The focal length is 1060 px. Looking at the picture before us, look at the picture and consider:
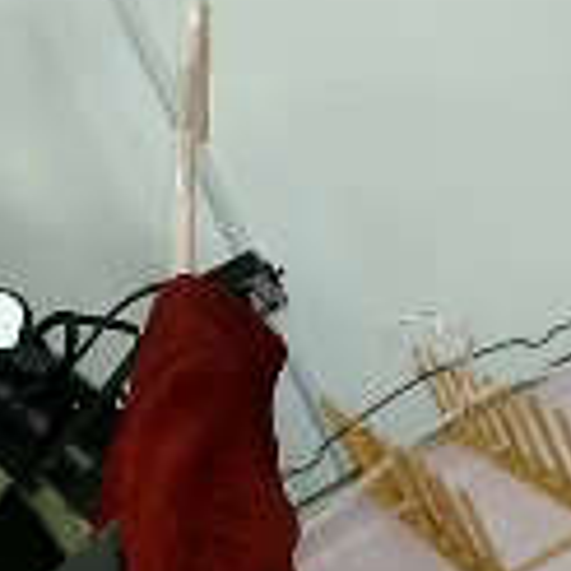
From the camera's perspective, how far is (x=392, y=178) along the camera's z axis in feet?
4.189

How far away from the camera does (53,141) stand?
1227mm

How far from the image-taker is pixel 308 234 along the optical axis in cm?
127.8

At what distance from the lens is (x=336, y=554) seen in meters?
1.035

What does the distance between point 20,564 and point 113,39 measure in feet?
1.954

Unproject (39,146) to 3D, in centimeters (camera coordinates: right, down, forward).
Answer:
(-28.1, -16.1, 122.5)

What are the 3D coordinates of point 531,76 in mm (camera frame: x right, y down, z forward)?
(271, -230, 1286)

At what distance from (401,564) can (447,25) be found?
0.623 meters

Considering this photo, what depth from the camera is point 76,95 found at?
1228 millimetres

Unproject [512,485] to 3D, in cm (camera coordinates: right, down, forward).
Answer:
(21.5, 19.0, 102.9)

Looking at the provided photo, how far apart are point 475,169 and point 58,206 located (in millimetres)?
481

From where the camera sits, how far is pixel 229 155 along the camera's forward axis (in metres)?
1.264

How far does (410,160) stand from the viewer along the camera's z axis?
1277mm

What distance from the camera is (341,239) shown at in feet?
4.202

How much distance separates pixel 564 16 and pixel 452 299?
13.00 inches

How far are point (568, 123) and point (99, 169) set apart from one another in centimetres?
53.4

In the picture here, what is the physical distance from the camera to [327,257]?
4.210 ft

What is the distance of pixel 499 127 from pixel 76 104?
0.480m
